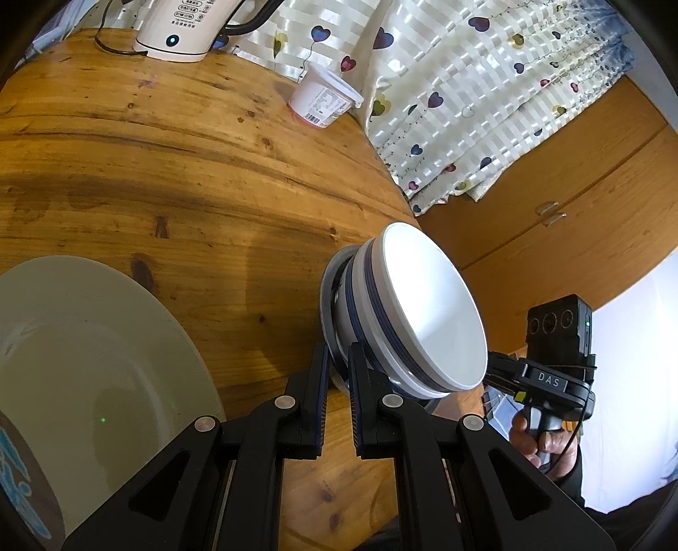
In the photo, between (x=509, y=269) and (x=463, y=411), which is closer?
(x=463, y=411)

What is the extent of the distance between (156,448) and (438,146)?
1.069 meters

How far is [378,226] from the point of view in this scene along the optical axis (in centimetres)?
35.5

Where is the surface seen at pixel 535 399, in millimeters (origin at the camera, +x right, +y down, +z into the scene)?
(180, 104, 167)

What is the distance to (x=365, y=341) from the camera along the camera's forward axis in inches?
4.76

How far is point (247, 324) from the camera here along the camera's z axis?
0.162 meters

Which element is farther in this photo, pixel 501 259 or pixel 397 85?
pixel 501 259

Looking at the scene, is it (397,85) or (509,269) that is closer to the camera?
(397,85)

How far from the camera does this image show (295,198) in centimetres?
25.7

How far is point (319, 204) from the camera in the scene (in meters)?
0.282

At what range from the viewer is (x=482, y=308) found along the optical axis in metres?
0.934

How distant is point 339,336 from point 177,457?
100 millimetres

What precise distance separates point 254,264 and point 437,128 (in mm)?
915

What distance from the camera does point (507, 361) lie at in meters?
0.165

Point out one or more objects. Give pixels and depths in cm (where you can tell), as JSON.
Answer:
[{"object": "round wooden table", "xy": [178, 169], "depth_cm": 17.2}, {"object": "kettle", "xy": [186, 25]}, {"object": "large plate", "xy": [98, 381]}, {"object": "small plate", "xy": [328, 296], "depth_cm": 14.3}, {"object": "nested blue-striped bowls", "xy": [415, 309]}]

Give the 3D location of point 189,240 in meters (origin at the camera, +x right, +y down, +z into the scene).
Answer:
(-0.102, -0.030, 0.157)

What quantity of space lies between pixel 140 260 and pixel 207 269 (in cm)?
4.8

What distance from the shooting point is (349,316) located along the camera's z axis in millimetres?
130
